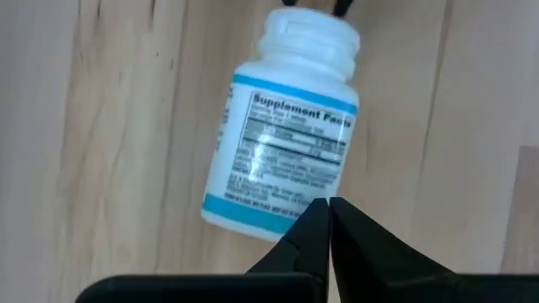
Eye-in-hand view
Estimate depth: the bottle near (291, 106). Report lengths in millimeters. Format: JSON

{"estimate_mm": 109}

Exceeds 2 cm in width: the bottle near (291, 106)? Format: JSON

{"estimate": true}

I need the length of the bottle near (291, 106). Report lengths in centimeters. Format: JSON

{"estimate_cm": 8.1}

